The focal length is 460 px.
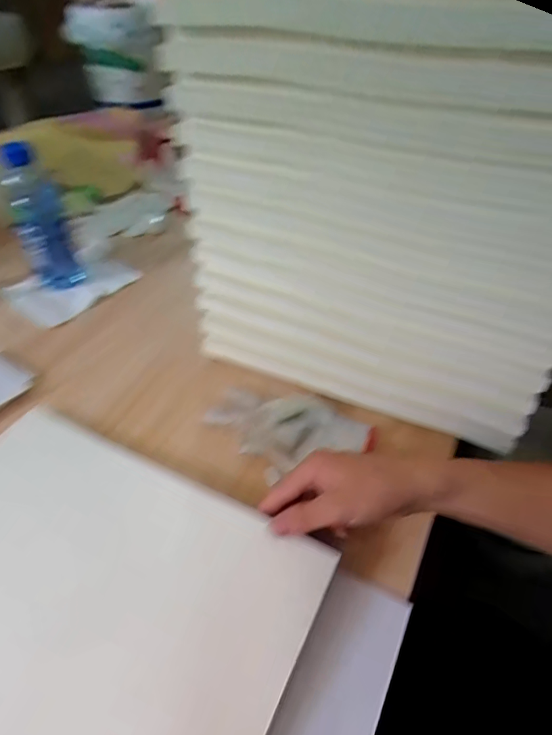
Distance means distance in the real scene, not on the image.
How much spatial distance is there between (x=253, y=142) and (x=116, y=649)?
43.9 centimetres

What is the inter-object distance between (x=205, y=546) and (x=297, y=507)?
0.091 metres

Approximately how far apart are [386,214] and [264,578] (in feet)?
1.094

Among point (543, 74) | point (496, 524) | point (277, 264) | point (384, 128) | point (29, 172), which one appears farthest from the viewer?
point (29, 172)

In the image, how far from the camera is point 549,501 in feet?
1.221

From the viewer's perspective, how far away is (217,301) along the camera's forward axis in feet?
1.787

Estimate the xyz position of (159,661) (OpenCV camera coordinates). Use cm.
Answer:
(-9.4, 23.6, 37.3)

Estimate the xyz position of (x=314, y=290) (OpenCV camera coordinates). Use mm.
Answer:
(40, -81, 477)

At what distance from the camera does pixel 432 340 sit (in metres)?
0.448

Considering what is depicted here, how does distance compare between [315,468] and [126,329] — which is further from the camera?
[126,329]

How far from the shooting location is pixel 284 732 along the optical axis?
0.357 meters

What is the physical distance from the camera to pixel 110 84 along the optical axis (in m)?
1.190

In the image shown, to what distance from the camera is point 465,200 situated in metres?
0.348

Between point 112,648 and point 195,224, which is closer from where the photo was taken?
point 112,648

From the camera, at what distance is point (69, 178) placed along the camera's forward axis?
99.6cm

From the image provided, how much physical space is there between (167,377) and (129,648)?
0.975 feet

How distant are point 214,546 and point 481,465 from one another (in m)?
0.241

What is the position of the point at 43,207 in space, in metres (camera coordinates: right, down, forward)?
(-0.328, -0.226, 0.636)

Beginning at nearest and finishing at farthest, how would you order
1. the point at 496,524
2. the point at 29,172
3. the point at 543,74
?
the point at 543,74, the point at 496,524, the point at 29,172

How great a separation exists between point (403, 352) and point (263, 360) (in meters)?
0.170

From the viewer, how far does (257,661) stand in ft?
1.254

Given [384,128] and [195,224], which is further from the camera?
[195,224]

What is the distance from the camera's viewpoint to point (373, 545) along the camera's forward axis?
0.431m
